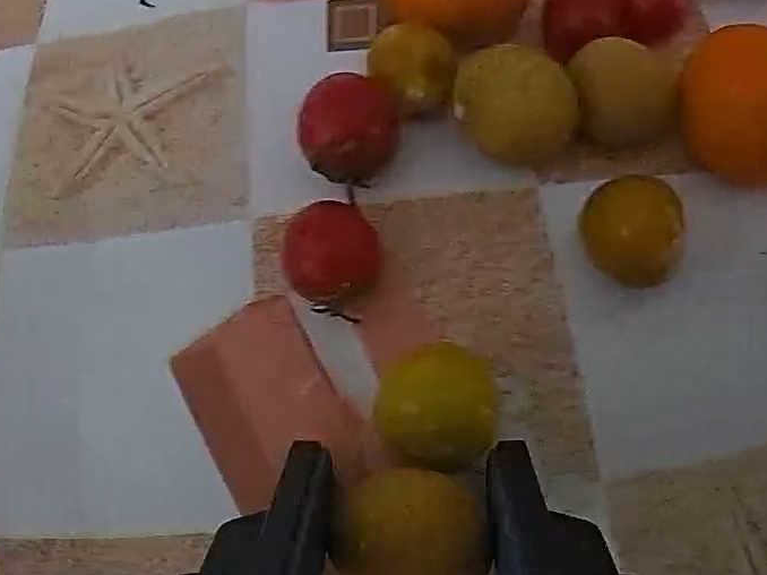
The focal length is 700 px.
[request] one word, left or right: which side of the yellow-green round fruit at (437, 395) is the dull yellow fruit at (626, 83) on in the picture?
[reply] right
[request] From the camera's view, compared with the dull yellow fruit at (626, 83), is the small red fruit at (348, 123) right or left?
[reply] left
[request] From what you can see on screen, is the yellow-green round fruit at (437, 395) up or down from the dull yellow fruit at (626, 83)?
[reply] down
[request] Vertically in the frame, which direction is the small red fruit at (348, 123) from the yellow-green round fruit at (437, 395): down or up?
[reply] up
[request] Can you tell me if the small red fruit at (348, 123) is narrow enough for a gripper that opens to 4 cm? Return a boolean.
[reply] true
